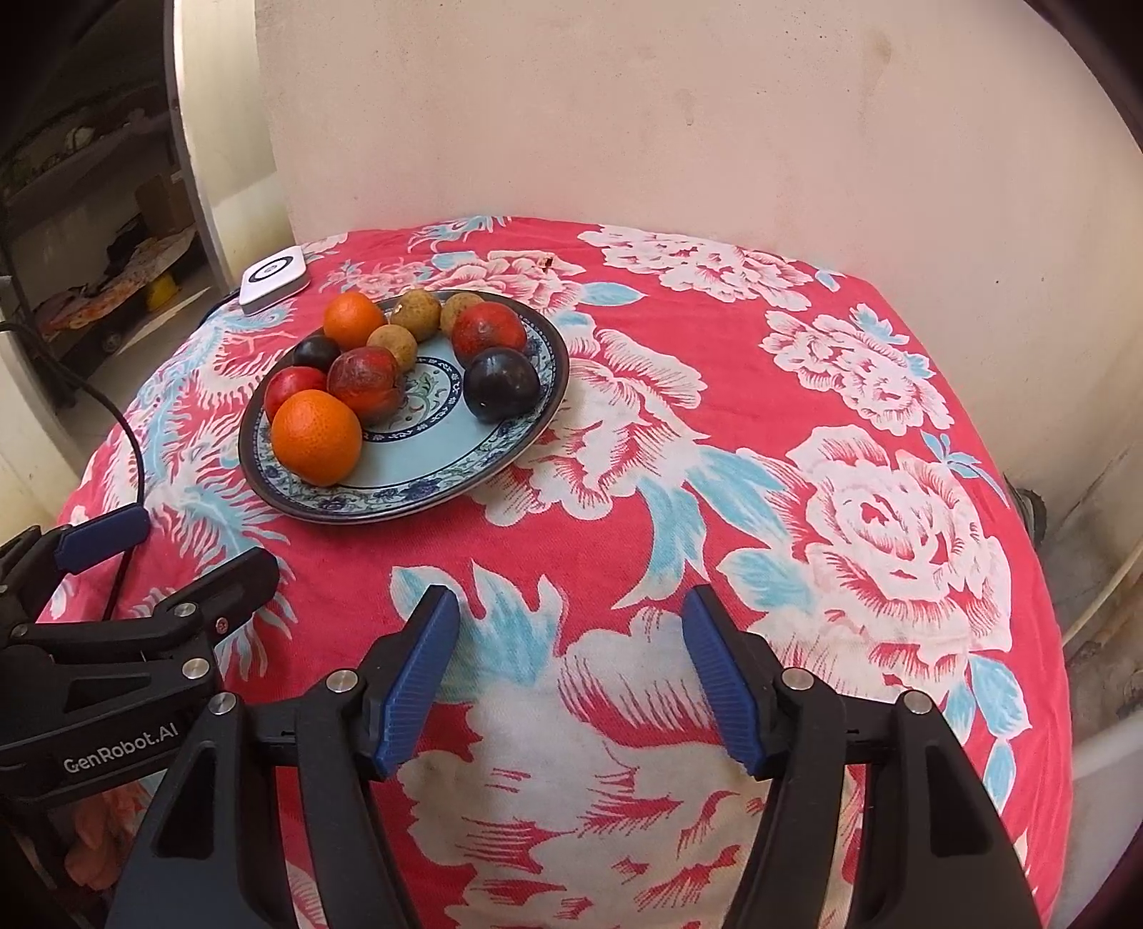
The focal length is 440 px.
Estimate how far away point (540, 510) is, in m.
0.146
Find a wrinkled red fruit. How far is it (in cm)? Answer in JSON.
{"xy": [366, 381], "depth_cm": 14.9}
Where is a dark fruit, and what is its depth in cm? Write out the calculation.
Location: (501, 381)
Opposite edges: (463, 395), (536, 371)
Size in the image = √((536 - 463)² + (395 - 371)²) = 77 px
Actual size ≈ 2.8 cm
Depth = focal length × actual size / size in the image = 440 × 2.8 / 77 = 16.0 cm
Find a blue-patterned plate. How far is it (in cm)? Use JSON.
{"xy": [434, 449], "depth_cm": 15.9}
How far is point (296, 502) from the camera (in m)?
0.134
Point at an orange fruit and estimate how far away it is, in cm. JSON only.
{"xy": [315, 434], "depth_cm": 12.9}
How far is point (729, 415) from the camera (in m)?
0.178
